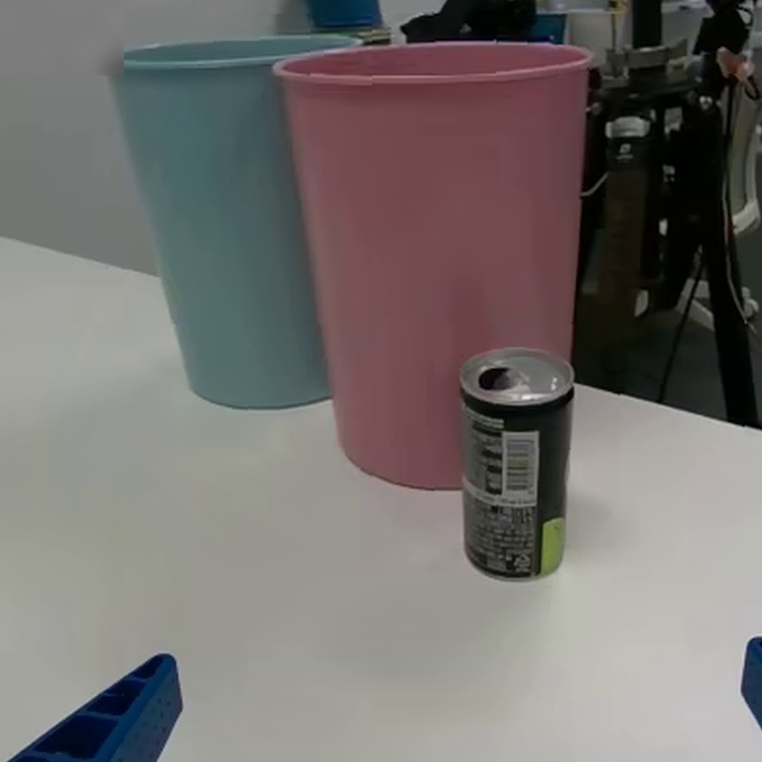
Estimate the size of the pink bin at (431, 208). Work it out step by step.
Physical size ≈ 26.6 cm
Edge pixels: (432, 45), (432, 487)
Size in the image = 487 − 45 = 442 px
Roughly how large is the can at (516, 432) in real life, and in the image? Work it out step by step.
Physical size ≈ 11.1 cm
Edge pixels: (516, 349), (516, 578)
Size in the image = 578 − 349 = 229 px
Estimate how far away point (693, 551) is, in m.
0.39
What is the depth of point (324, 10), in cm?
185.1
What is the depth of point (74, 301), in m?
0.72
